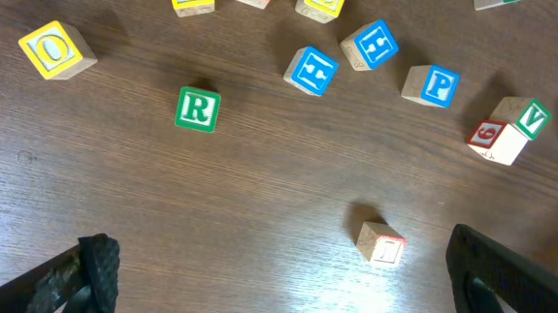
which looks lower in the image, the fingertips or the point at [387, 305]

The point at [387, 305].

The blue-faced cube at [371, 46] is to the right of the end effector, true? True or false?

True

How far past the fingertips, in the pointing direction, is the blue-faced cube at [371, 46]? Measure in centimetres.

About 19.2 cm.

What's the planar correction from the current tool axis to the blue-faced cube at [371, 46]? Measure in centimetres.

Right 8.0 cm, then up 2.8 cm.

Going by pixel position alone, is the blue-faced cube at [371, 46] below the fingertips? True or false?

False.

